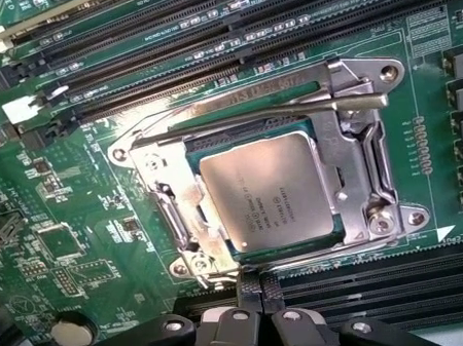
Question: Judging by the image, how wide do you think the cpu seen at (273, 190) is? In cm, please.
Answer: About 3.8 centimetres.

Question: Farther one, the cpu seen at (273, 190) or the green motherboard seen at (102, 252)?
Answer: The green motherboard.

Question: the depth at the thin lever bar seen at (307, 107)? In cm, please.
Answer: About 12.7 centimetres.

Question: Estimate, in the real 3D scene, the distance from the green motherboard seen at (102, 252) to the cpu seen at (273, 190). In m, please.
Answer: About 0.081 metres.

